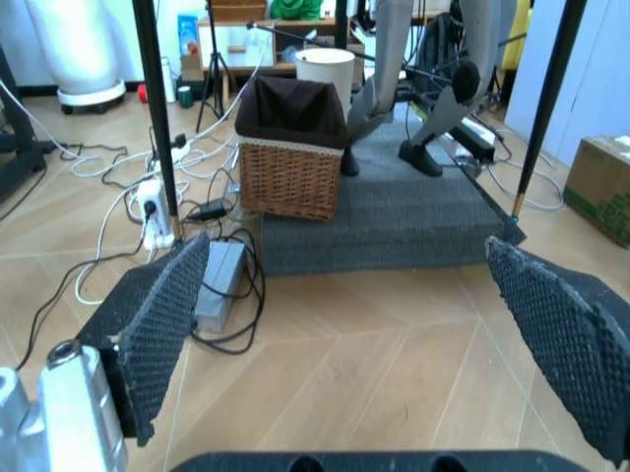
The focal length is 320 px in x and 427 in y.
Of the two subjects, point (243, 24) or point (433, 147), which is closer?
point (433, 147)

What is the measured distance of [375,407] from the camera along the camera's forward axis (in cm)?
72.5

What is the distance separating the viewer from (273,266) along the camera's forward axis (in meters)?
1.006

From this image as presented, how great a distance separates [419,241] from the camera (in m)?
1.010

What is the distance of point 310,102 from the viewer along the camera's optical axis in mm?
1250

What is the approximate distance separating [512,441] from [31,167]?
6.556 ft

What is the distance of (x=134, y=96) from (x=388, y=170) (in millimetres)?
2038

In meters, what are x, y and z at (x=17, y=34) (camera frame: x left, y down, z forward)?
(2.051, -1.035, 2.205)

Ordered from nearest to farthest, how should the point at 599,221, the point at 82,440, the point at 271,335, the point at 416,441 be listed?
1. the point at 82,440
2. the point at 416,441
3. the point at 271,335
4. the point at 599,221

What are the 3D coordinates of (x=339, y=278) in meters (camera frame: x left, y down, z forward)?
(-0.085, 0.105, 1.015)

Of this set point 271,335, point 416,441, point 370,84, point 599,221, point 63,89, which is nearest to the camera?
point 416,441

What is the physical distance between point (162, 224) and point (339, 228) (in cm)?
61.0

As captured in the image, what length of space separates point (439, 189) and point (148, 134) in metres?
1.596

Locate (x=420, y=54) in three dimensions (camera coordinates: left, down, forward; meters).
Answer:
(-0.766, -0.954, 2.251)

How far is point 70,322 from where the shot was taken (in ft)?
2.921

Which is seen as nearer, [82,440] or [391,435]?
[82,440]

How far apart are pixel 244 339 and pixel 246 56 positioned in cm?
171.8

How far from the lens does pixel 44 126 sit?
1954 millimetres

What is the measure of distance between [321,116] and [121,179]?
956mm

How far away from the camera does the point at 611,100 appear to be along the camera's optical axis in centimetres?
137.4

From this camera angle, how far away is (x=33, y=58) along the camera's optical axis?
7.456ft

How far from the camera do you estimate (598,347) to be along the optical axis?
80mm

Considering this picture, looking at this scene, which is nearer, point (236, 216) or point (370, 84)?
point (370, 84)
